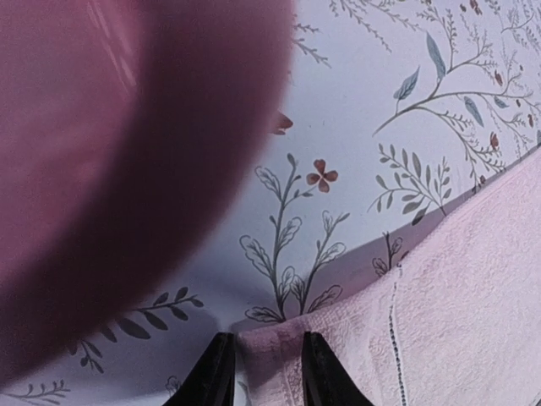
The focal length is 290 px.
hey which is further back, point (359, 263) or point (153, 336)
Reply in plain English. -> That's point (359, 263).
What is the depth value of point (476, 193)? [millimeters] Reply in plain English. -> Depth: 133 millimeters.
For this image, is point (85, 326) less than 50 millimeters away from the camera? -> No.
Report the depth value at point (51, 26). [millimeters] Reply in plain English. -> Around 76 millimeters.
